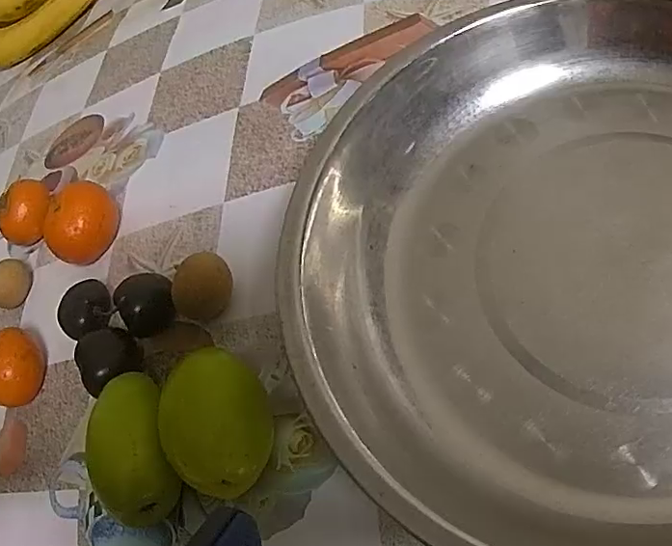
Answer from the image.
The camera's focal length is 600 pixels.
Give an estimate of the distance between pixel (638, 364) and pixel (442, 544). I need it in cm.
8.6 cm

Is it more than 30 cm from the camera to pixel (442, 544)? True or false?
false

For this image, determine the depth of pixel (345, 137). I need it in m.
0.216 m

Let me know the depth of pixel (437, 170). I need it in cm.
22.8 cm

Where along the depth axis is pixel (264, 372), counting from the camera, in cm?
21.6 cm

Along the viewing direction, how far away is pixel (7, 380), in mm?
243 mm

